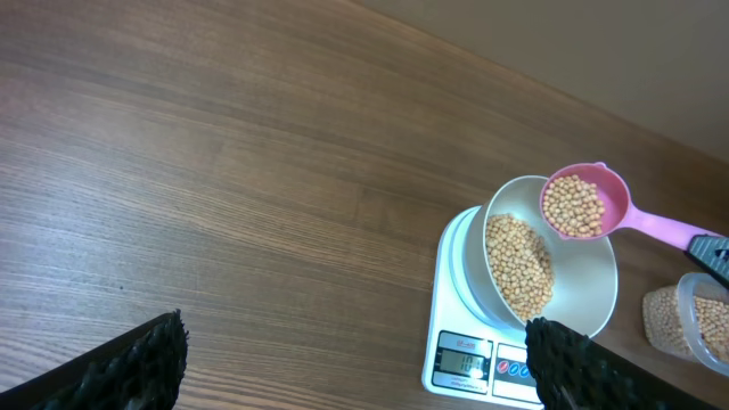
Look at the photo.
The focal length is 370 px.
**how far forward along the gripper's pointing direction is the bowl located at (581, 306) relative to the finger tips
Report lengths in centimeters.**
23.3 cm forward.

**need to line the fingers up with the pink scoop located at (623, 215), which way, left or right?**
Looks like right.

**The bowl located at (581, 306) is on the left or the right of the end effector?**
Right, that's it.

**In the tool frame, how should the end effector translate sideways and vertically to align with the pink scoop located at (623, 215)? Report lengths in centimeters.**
Move the gripper 22.2 cm to the right and 7.4 cm down.

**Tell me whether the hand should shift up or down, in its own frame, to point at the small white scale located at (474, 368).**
The gripper should go down.

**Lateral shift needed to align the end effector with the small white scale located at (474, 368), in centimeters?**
11.4 cm to the right, more or less.

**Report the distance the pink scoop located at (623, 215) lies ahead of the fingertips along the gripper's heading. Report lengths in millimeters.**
Estimated 210 mm.

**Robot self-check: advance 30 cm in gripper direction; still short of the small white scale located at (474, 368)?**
Nope

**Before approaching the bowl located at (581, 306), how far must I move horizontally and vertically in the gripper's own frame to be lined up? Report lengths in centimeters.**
To center the bowl located at (581, 306) on the tool axis, the gripper moves 23.0 cm to the right and 19.6 cm down.

